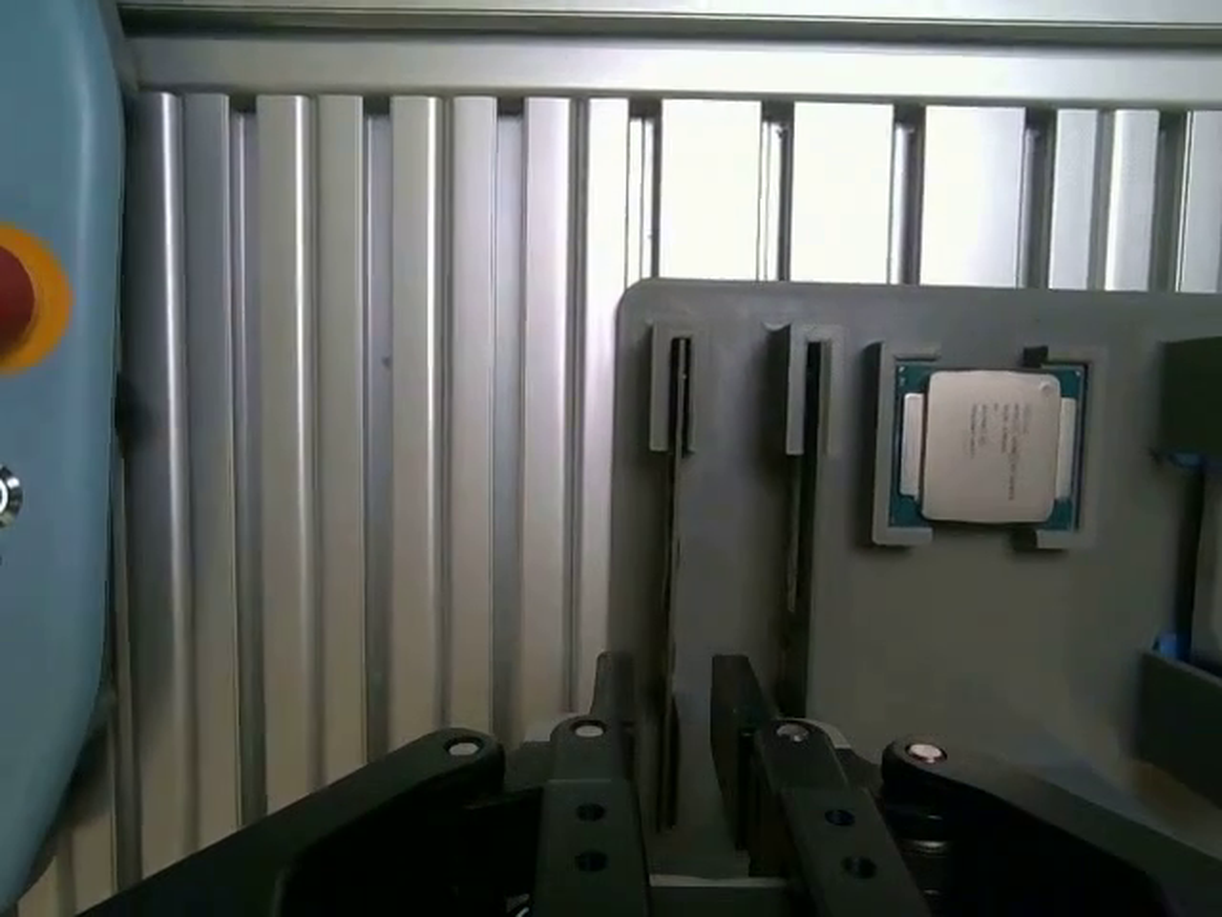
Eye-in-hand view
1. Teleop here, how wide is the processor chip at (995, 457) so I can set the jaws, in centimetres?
3.8 centimetres, roughly.
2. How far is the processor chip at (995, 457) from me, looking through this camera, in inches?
Roughly 8.2 inches from the viewpoint.
